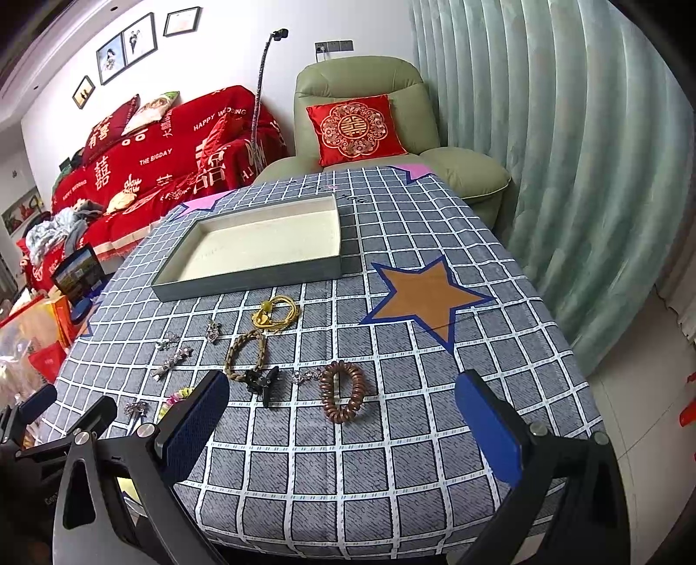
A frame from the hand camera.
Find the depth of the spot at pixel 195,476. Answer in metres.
It's about 0.174 metres away.

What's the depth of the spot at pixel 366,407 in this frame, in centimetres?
I'd estimate 21.7 centimetres.

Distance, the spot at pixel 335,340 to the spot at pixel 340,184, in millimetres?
I'd say 447 millimetres.

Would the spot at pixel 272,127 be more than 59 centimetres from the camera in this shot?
Yep.

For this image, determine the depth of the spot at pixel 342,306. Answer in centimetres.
Approximately 30.8 centimetres.

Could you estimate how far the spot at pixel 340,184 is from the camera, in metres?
Roughly 0.595 metres from the viewpoint.

